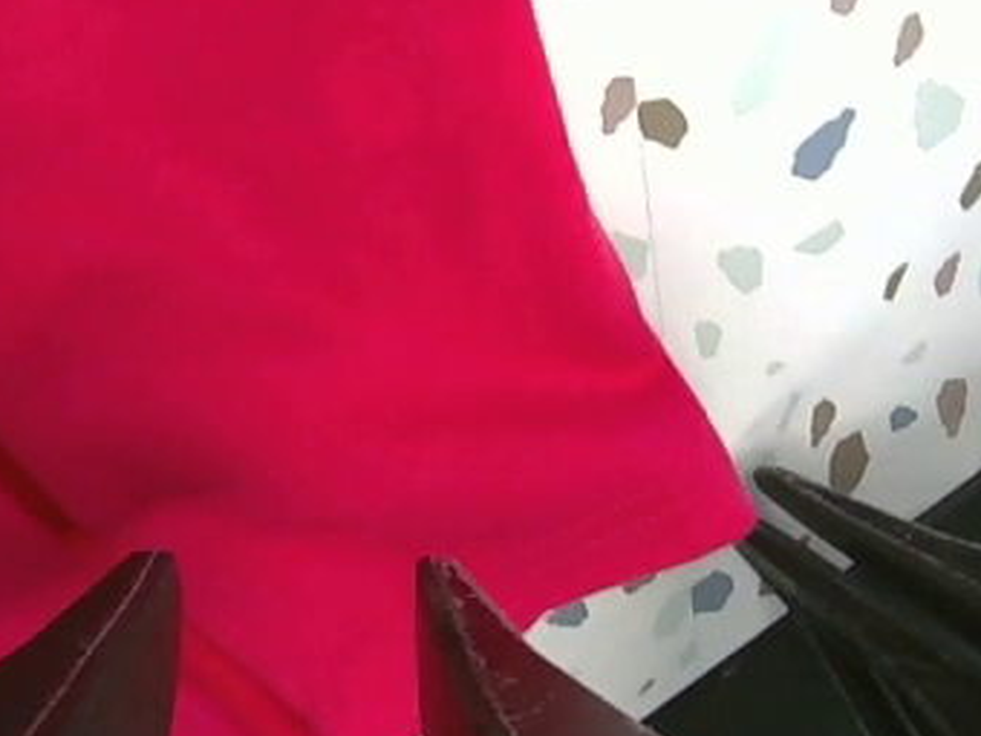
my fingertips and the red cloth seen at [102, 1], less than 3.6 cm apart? No.
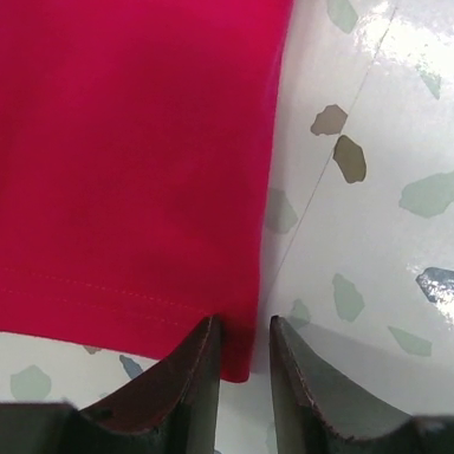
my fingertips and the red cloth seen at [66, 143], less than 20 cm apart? Yes.
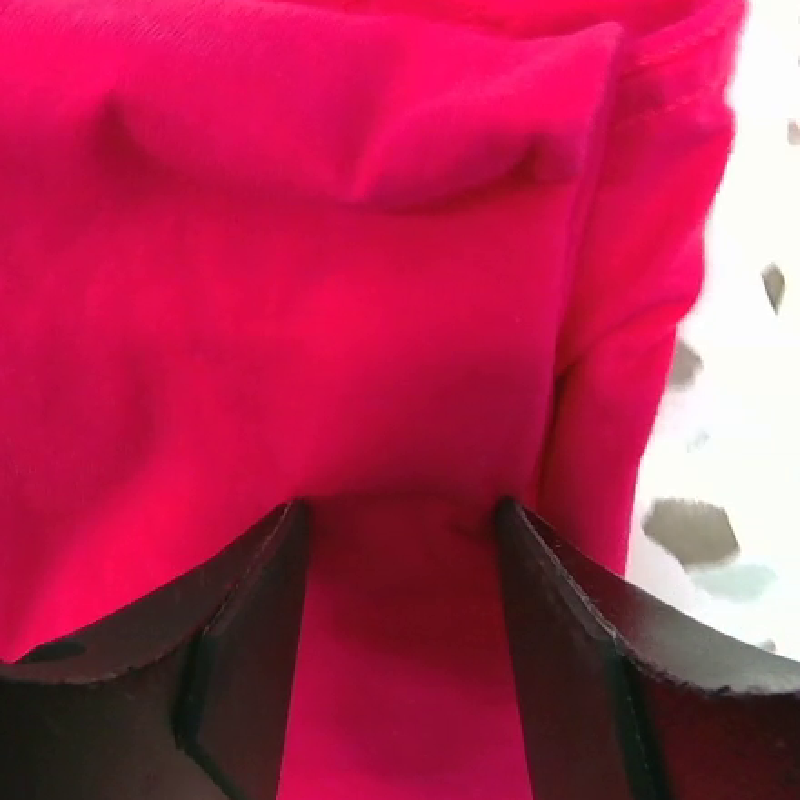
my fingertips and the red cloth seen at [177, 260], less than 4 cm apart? No.
